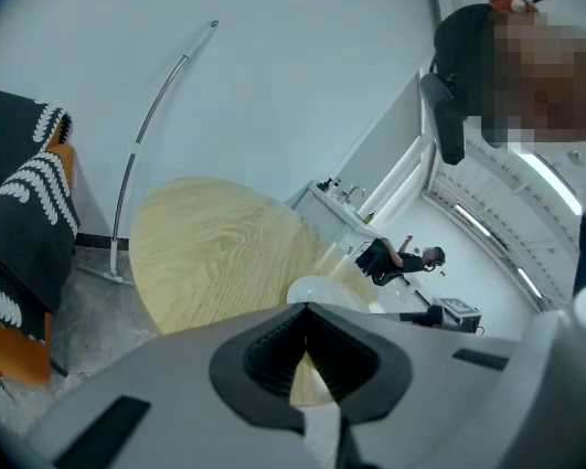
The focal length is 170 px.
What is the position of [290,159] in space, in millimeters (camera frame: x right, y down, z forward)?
(-17, -435, 916)

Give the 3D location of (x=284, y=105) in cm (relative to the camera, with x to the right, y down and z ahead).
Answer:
(-5.2, -60.0, 65.8)

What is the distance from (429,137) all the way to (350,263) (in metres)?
2.704

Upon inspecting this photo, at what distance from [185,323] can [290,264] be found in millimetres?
235

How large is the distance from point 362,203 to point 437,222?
2.729 meters

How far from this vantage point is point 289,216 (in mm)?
593

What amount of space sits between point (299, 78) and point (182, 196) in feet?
2.412

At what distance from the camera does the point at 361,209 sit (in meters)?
2.373

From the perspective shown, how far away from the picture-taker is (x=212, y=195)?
1.273ft

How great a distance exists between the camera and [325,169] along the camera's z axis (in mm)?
1129

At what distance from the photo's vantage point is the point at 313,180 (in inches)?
45.15

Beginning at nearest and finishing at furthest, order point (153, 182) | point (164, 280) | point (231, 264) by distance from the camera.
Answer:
1. point (164, 280)
2. point (231, 264)
3. point (153, 182)

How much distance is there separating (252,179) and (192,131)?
0.384m

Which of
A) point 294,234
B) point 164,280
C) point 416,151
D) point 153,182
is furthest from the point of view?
point 416,151

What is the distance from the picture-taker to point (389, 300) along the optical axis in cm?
240.6

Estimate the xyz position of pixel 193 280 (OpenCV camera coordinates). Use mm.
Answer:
(-126, 59, 197)

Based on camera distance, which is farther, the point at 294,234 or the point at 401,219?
the point at 401,219

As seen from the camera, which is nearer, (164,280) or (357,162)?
(164,280)

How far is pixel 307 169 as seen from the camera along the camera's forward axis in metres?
1.040

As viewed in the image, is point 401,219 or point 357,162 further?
point 401,219

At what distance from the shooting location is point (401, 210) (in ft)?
11.303

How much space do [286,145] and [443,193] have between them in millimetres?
4196

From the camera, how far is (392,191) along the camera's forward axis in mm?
2496
